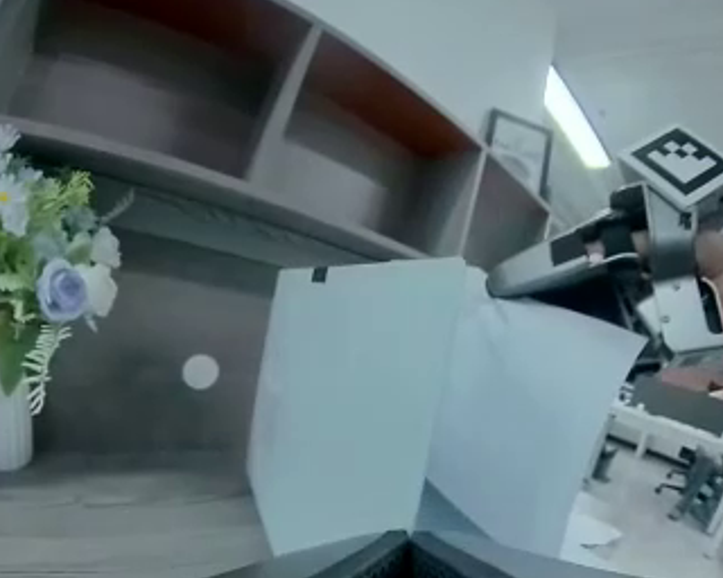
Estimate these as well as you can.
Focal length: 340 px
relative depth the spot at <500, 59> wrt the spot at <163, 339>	32.0 centimetres
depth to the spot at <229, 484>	36.1 centimetres
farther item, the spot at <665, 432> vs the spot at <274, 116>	the spot at <665, 432>
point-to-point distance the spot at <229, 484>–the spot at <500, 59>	100.0 centimetres
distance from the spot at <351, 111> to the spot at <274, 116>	22.1 centimetres
